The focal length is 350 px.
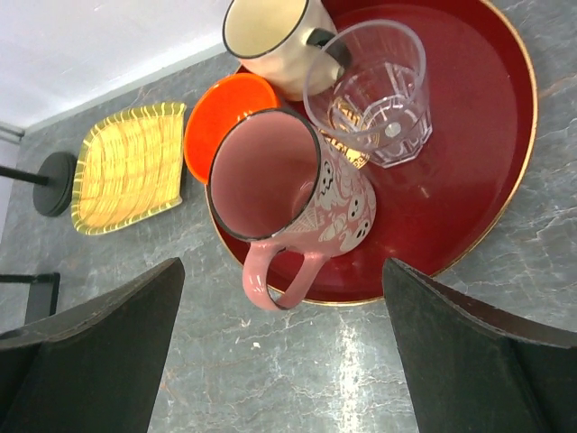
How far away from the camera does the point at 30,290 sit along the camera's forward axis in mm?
561

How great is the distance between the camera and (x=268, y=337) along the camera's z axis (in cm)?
33.4

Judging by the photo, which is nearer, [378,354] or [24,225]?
[378,354]

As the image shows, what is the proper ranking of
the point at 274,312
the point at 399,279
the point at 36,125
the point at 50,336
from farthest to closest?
the point at 36,125
the point at 274,312
the point at 399,279
the point at 50,336

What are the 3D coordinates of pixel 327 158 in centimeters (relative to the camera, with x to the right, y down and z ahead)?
(2.4, -3.5, 21.0)

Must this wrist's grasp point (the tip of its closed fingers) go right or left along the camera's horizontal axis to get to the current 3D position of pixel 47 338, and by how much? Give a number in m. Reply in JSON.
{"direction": "left", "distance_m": 0.047}

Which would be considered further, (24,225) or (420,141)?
(24,225)

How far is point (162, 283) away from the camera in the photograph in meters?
0.126

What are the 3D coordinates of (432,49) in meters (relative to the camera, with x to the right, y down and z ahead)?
(0.127, -0.148, 0.307)

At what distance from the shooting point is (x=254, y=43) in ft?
1.044

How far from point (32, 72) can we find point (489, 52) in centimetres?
64.7

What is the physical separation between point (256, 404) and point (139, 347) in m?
0.258

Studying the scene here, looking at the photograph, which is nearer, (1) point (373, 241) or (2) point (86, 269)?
(1) point (373, 241)

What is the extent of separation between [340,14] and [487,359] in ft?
1.213

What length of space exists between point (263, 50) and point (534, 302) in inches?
11.46

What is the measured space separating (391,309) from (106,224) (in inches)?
16.64

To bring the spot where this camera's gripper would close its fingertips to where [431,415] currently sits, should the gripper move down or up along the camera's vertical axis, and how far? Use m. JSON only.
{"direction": "down", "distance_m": 0.037}

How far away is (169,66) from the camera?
0.508 meters

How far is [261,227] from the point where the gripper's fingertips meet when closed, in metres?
0.106

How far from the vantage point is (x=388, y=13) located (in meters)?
0.334

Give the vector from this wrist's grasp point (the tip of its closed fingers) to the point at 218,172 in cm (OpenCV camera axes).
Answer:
(-4.6, -5.2, 9.6)

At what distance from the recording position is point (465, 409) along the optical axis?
81mm

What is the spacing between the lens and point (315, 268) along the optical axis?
274mm

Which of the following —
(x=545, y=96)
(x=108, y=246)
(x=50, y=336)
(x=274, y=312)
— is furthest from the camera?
(x=108, y=246)

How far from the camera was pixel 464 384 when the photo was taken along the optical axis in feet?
0.268

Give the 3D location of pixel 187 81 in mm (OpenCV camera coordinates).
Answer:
(-134, -183, 474)

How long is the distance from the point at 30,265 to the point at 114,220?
263mm
